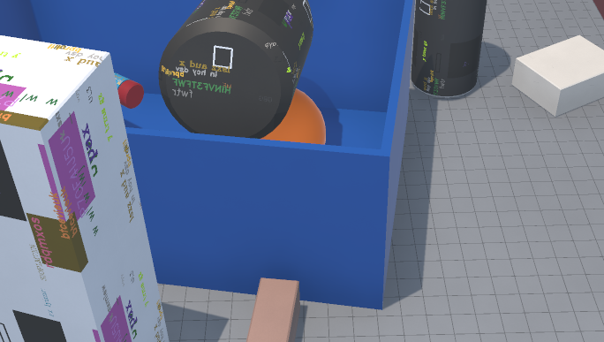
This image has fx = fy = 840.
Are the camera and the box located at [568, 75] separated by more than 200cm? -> No.
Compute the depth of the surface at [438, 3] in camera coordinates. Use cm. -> 61.2
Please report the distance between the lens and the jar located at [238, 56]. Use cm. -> 45.3
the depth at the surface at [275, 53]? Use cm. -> 45.3
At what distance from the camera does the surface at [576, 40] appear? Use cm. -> 67.9
